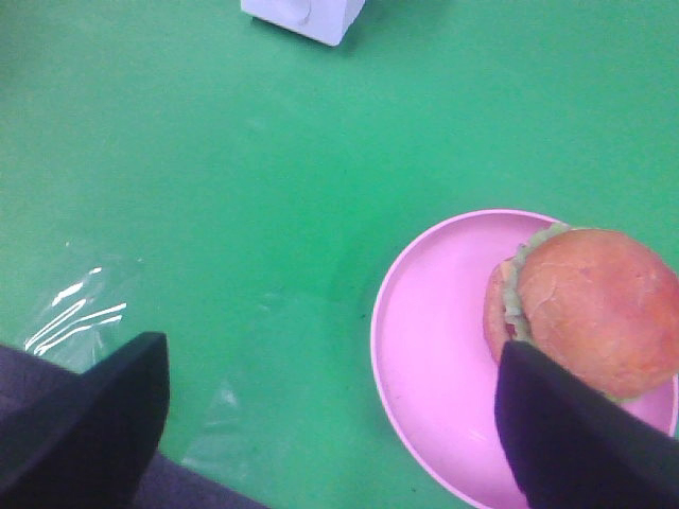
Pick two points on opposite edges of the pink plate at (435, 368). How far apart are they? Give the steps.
True size ≈ 18.2 cm
Edges: (442, 484), (468, 213)
Size in the image = √((468 − 442)² + (484 − 213)²) = 272 px
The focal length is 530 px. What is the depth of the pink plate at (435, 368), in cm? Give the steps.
Depth = focal length × true size ÷ size in the image = 530 × 18.2 ÷ 272 = 35.5 cm
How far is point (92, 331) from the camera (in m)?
0.358
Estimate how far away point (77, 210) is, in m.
0.389
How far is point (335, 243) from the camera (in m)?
0.397
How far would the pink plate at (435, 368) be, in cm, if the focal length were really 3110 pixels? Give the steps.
Depth = focal length × true size ÷ size in the image = 3110 × 18.2 ÷ 272 = 208.1 cm
